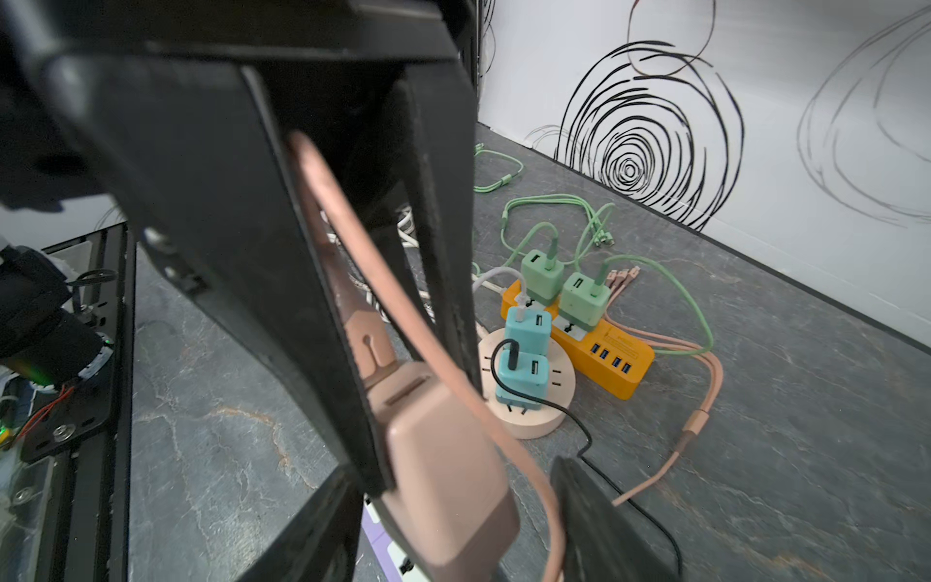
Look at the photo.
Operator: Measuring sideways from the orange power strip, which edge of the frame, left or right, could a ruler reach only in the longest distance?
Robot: left
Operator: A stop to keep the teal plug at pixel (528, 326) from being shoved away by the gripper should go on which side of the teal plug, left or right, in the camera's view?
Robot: right
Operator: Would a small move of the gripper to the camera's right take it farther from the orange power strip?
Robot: no
